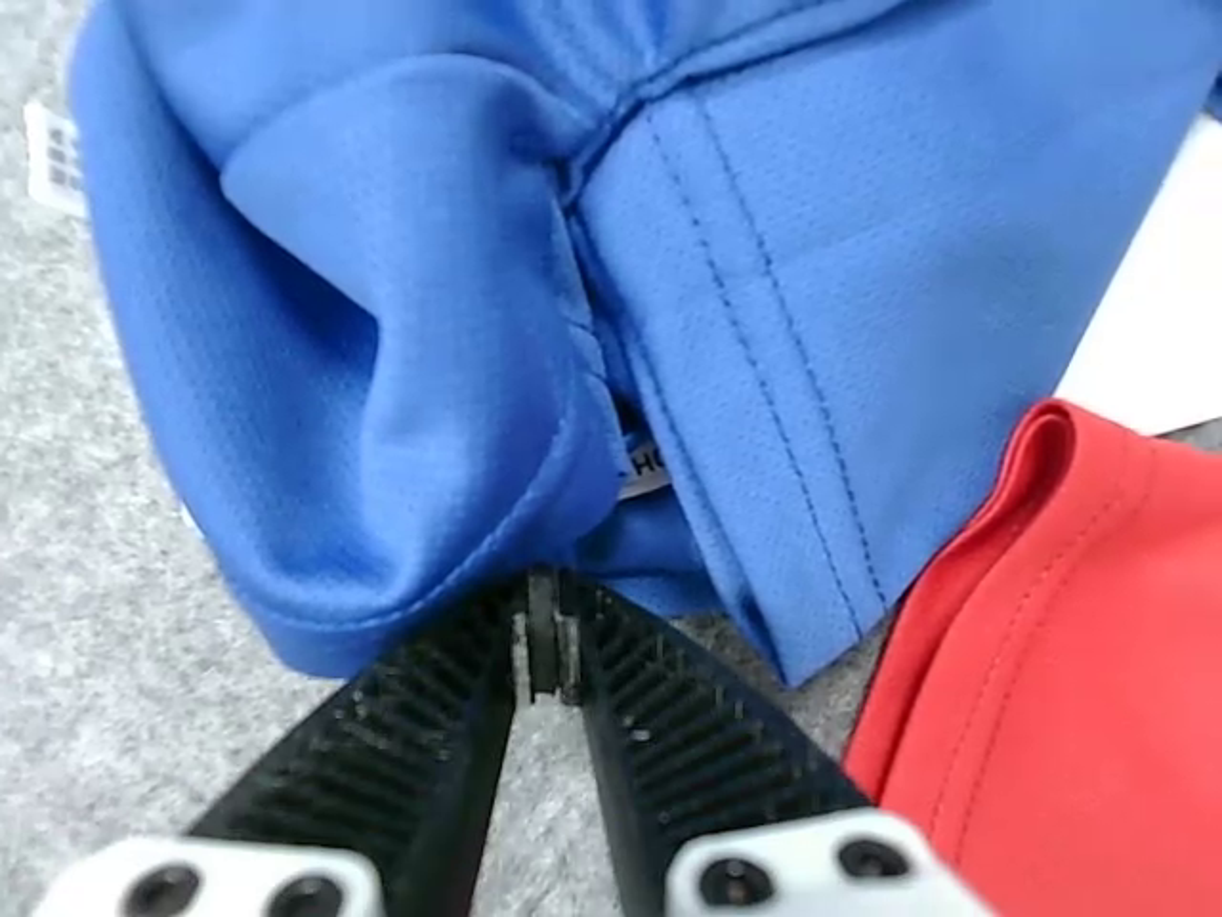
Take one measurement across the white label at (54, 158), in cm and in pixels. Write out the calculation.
True size ≈ 1.3 cm
Edge pixels: (52, 114), (58, 209)
Size in the image = √((58 − 52)² + (209 − 114)²) = 95 px
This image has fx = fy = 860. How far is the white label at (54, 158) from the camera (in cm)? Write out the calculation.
Distance = focal length × true size ÷ size in the image = 860 × 1.3 ÷ 95 = 11.8 cm
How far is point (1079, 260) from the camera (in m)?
0.116
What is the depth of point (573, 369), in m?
0.105
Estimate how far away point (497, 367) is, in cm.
8.9
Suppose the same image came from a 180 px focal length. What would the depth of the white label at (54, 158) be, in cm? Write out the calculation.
Distance = focal length × true size ÷ size in the image = 180 × 1.3 ÷ 95 = 2.5 cm
